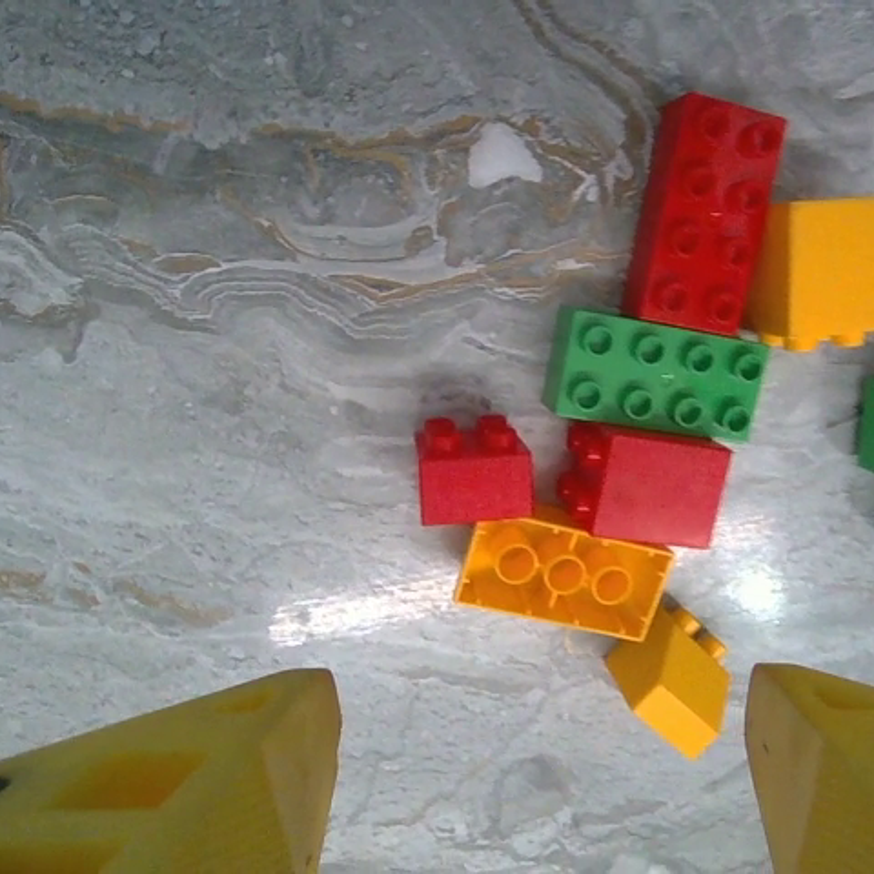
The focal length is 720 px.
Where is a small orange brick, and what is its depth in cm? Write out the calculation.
Position in the image: (669, 678)
Opposite edges: (641, 641), (722, 722)
Apparent span = √((722 - 641)² + (722 - 641)²) = 115 px
Physical span ≈ 3.7 cm
Distance from the camera = focal length · physical span / apparent span = 720 · 3.7 / 115 = 23.2 cm
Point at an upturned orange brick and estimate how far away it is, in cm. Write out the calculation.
Position in the image: (563, 574)
Opposite edges: (466, 553), (660, 595)
Apparent span = √((660 - 466)² + (595 - 553)²) = 198 px
Physical span ≈ 6.3 cm
Distance from the camera = focal length · physical span / apparent span = 720 · 6.3 / 198 = 22.9 cm
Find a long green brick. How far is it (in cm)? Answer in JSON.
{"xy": [656, 376], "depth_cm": 21.3}
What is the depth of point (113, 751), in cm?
7.0
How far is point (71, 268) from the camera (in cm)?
19.3
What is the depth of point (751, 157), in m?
0.203
